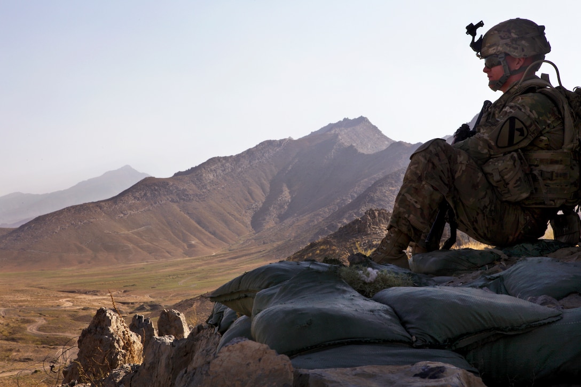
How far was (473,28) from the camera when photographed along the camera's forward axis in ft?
15.0

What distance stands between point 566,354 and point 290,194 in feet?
255

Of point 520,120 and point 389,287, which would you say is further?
point 520,120

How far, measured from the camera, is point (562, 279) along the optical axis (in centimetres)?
245

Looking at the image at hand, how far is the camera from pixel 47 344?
16.3m

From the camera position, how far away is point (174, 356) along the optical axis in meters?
2.68

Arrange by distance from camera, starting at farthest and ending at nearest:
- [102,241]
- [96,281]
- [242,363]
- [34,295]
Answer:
[102,241] → [96,281] → [34,295] → [242,363]

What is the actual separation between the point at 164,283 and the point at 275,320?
3674 centimetres

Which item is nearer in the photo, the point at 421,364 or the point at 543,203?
the point at 421,364

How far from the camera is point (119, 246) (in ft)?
191

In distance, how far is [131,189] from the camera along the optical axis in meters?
70.8

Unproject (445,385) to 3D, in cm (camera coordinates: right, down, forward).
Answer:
(36, 45, 117)

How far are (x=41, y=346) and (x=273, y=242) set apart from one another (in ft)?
139

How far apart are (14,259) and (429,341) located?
204ft

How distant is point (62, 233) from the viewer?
5928 cm

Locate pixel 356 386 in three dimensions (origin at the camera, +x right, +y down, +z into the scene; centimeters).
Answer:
(16, 47, 122)

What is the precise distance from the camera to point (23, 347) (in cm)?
1548

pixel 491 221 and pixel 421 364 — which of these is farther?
pixel 491 221

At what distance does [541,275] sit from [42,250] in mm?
61747

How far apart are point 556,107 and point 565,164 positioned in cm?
46

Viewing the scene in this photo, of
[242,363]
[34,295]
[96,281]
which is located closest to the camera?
[242,363]

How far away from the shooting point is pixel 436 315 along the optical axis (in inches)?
73.5

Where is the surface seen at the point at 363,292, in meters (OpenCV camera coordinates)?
(0.36, 0.49, 2.46)
